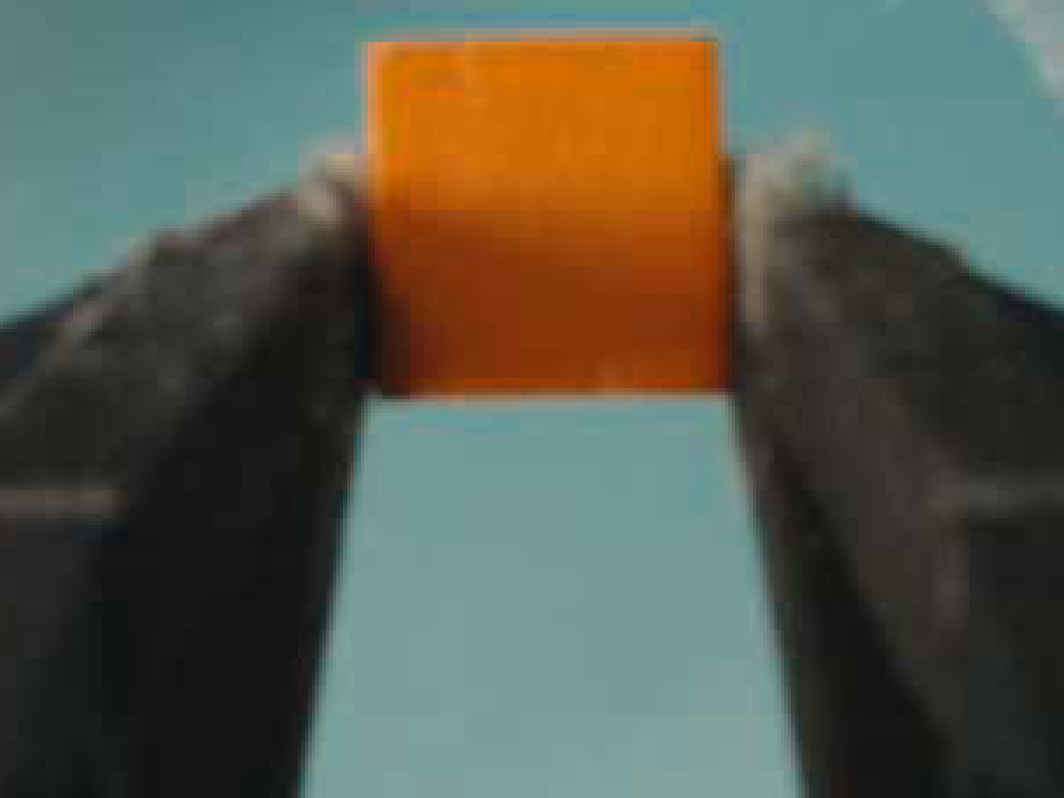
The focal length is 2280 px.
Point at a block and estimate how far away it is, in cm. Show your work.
Location: (544, 208)
Edges: (545, 36), (545, 397)
Size in pixels = 397 - 36 = 361 px
True size ~ 2.4 cm
Depth = focal length * true size / size in pixels = 2280 * 2.4 / 361 = 15.2 cm
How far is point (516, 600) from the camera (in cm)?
31.1
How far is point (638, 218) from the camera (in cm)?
15.2
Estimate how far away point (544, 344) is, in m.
0.152
